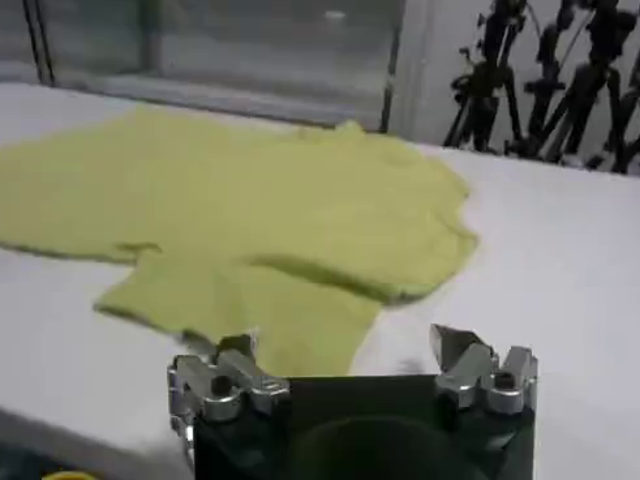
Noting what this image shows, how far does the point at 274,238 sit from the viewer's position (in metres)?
0.351

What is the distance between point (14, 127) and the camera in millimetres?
595

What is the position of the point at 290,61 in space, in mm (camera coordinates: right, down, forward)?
(-101, -603, 1481)

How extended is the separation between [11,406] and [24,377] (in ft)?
0.057

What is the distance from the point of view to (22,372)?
214mm

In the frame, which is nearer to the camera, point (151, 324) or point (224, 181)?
point (151, 324)

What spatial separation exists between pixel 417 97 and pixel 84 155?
127.9 centimetres

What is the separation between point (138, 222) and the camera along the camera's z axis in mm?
361

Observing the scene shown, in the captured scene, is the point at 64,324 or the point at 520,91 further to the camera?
the point at 520,91

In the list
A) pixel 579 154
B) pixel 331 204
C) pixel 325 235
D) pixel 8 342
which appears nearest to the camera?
pixel 8 342

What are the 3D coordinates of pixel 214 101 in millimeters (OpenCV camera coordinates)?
(-292, -384, 1216)

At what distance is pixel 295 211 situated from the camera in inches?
15.76

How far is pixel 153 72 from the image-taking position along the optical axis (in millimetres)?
1519

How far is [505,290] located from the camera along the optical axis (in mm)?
311

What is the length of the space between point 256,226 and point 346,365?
6.99 inches

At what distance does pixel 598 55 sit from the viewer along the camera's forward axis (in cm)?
109.0

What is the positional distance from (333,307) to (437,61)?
144.7 centimetres

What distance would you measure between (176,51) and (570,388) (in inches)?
66.07

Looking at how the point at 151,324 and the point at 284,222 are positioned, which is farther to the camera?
the point at 284,222

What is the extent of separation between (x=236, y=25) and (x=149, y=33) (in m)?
0.330

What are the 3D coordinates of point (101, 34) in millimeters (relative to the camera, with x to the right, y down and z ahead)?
(-672, -630, 1358)

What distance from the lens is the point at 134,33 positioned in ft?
4.925

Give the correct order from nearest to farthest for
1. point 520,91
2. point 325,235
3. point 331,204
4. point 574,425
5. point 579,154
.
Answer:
1. point 574,425
2. point 325,235
3. point 331,204
4. point 520,91
5. point 579,154
